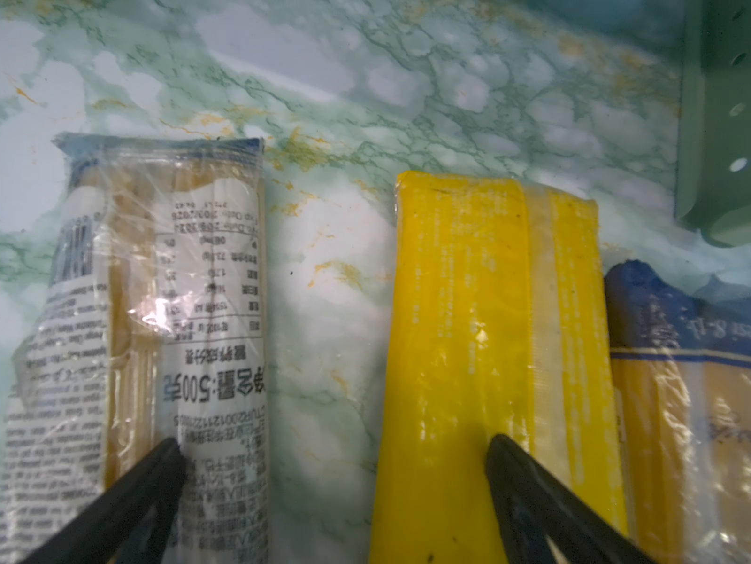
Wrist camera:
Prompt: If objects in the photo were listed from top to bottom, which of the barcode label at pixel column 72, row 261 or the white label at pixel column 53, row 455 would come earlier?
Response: the barcode label

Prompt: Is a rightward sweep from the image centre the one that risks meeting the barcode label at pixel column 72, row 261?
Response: no

